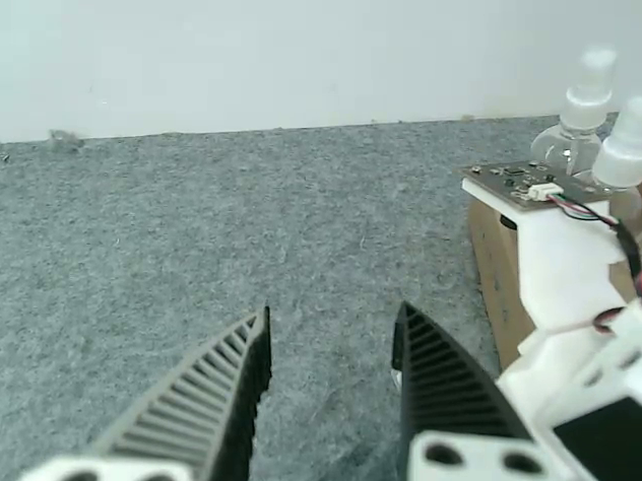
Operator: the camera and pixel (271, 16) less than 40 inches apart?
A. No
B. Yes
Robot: B.
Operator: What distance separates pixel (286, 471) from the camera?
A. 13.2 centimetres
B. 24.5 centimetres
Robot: B.
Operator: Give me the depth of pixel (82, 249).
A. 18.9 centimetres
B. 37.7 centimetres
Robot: B.
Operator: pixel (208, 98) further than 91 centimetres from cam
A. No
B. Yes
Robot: A.
